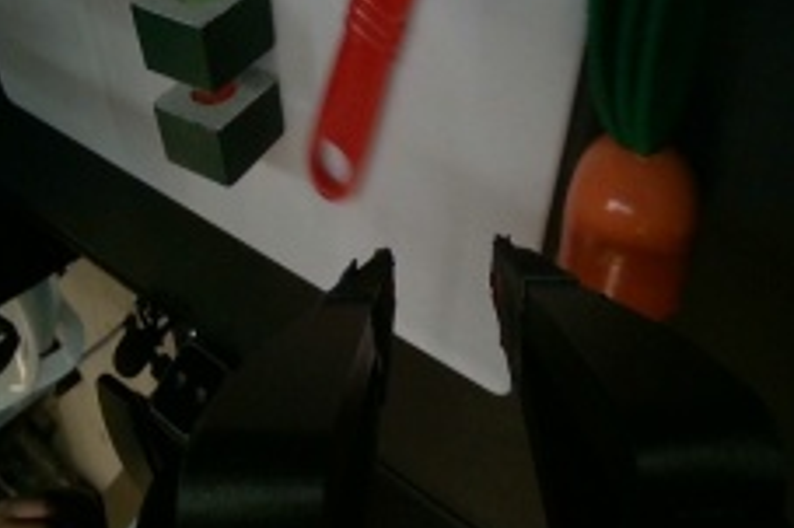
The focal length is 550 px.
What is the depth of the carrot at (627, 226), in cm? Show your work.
Physical span: about 3.5 cm
Opposite edges: (563, 210), (688, 242)
Span in pixels = sqrt((688 - 563)^2 + (242 - 210)^2) = 129 px
Depth = focal length * physical span / span in pixels = 550 * 3.5 / 129 = 14.9 cm
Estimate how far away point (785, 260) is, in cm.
15.8
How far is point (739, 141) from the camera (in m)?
0.15
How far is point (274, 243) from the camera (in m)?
0.28
